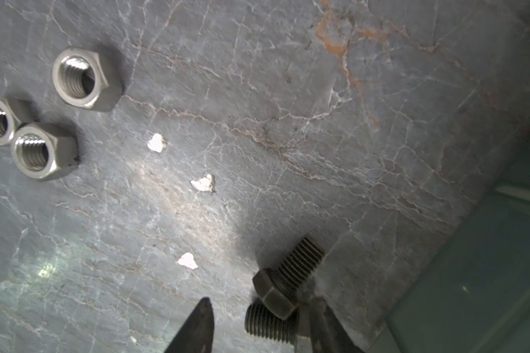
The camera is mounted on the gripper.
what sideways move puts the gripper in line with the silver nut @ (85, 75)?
Close to 0.084 m left.
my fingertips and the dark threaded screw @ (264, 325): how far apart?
Roughly 0.023 m.
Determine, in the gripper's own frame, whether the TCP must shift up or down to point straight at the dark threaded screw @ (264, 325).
Shift down.
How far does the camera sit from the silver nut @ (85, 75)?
Roughly 0.114 m from the viewpoint.
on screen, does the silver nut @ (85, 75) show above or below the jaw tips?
In the 2D image, the silver nut @ (85, 75) is above the jaw tips.
